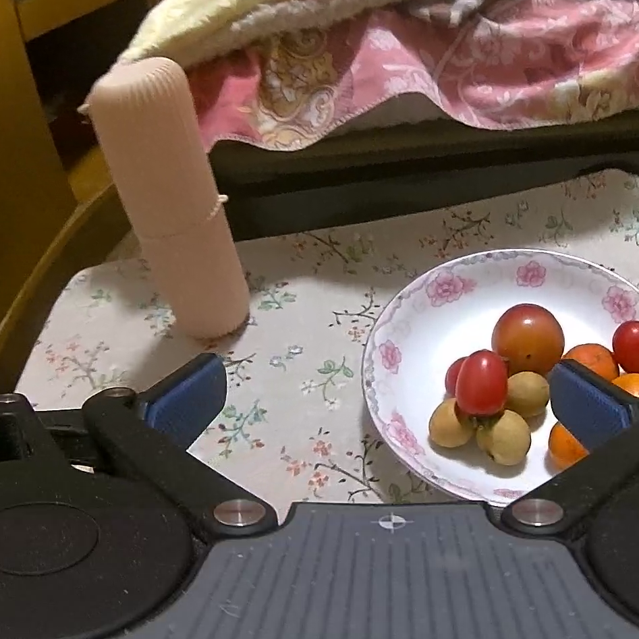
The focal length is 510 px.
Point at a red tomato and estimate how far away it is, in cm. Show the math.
Pixel: (484, 374)
Edges: (480, 416), (483, 350)
Size in pixels = √((483 − 480)² + (416 − 350)²) = 66 px
Real size ≈ 3.4 cm
Depth = focal length × real size ÷ size in pixels = 510 × 3.4 ÷ 66 = 26.3 cm
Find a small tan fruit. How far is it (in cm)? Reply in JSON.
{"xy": [451, 428], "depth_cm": 24.8}
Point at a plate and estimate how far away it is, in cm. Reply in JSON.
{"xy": [447, 313], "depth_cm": 32.8}
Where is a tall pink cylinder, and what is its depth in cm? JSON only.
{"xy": [143, 115], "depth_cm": 23.7}
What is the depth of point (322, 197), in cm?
40.6
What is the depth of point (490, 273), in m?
0.34
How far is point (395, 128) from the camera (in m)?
0.40
